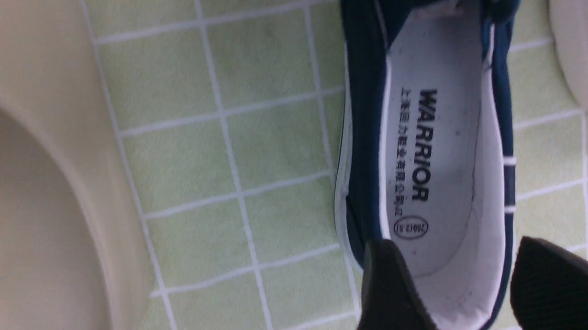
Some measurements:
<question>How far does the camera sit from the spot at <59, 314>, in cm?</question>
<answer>18.3 centimetres</answer>
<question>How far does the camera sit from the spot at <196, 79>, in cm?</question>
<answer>19.1 centimetres</answer>
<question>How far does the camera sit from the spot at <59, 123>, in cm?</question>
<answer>14.7 centimetres</answer>
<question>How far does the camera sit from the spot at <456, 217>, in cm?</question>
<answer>19.5 centimetres</answer>
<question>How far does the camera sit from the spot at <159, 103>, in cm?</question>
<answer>19.0 centimetres</answer>
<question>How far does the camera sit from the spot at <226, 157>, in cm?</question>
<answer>20.0 centimetres</answer>
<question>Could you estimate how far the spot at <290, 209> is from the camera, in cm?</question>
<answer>20.9 centimetres</answer>
